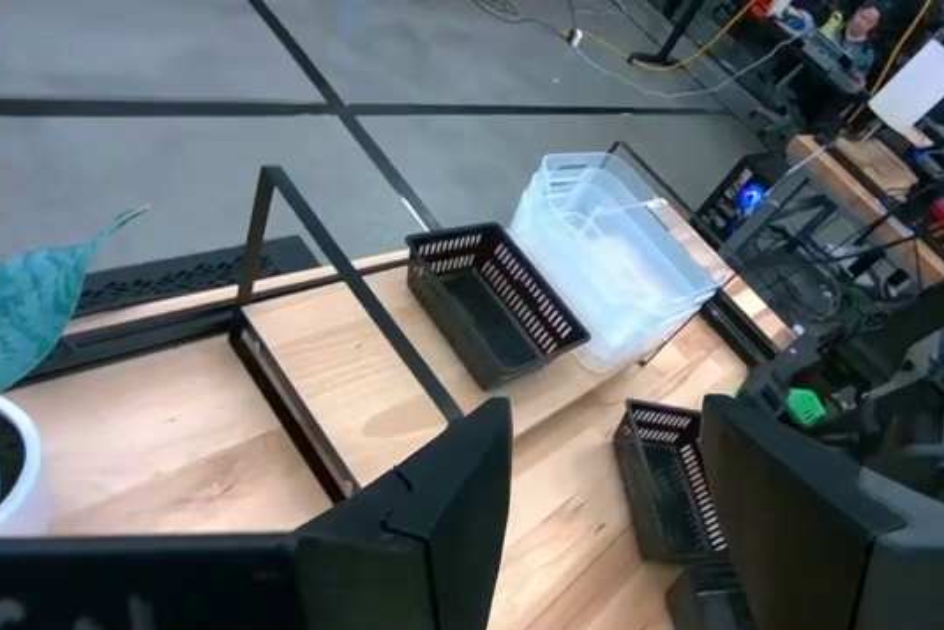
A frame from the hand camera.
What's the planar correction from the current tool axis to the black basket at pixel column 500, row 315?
Left by 2.5 inches / down by 4.9 inches
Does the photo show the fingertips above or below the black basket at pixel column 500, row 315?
Below
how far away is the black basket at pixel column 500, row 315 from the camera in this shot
~21.6 inches
